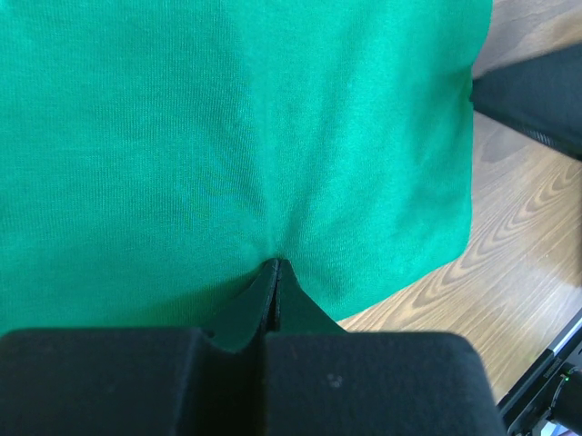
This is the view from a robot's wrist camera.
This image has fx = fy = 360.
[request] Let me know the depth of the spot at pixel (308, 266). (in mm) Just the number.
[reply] 166
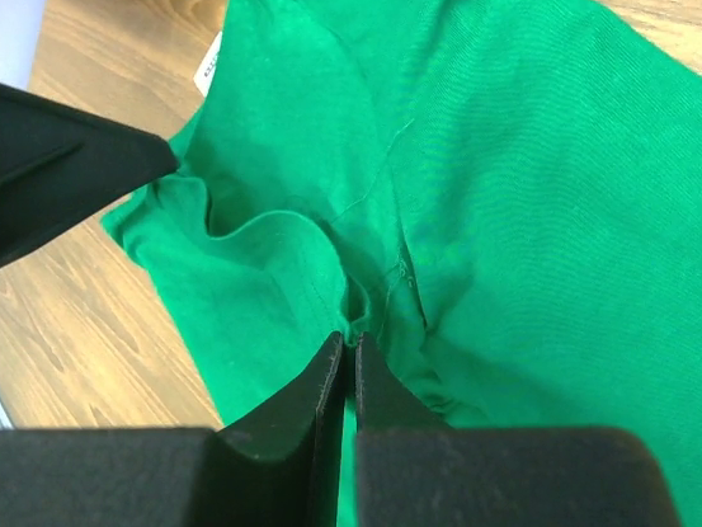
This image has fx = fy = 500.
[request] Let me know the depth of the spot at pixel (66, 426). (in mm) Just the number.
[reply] 393
